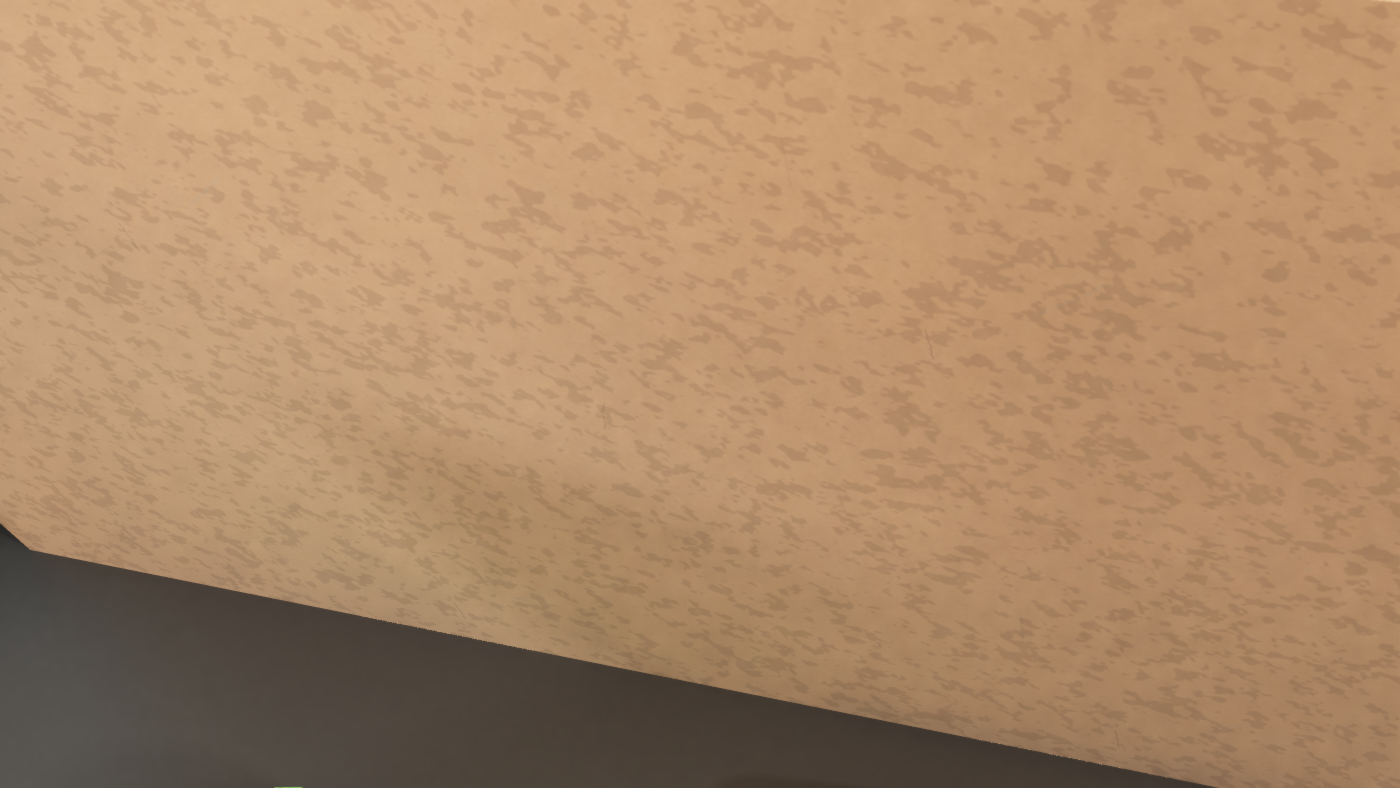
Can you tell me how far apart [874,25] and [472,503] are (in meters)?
0.185

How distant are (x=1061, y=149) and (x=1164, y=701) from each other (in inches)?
6.15

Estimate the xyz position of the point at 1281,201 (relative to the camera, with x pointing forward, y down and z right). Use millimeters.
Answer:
(291, -21, 62)

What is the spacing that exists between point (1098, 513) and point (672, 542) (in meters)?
0.087

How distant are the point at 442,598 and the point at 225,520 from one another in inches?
1.69

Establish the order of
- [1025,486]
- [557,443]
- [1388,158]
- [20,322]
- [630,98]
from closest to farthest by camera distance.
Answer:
1. [1388,158]
2. [630,98]
3. [1025,486]
4. [557,443]
5. [20,322]

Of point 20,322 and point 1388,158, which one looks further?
point 20,322

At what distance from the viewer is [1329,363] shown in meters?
0.318

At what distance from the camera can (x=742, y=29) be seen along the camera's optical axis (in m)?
0.296

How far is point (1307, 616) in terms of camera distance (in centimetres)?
38.3

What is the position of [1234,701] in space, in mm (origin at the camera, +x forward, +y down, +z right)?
(419, 48, 83)

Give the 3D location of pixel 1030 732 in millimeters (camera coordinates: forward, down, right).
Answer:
(461, 58, 56)

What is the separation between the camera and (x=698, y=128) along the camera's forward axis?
318 mm

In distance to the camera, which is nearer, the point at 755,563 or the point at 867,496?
the point at 867,496

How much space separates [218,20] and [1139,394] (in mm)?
124

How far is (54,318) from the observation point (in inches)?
17.39

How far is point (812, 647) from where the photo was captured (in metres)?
0.460

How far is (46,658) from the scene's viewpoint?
0.548 m

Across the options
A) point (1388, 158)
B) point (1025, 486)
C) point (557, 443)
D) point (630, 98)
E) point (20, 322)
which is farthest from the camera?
point (20, 322)

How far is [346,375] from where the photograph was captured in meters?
0.422

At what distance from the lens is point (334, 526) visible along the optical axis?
48.7 centimetres

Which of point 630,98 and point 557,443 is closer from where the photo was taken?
point 630,98

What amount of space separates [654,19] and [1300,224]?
7.4cm
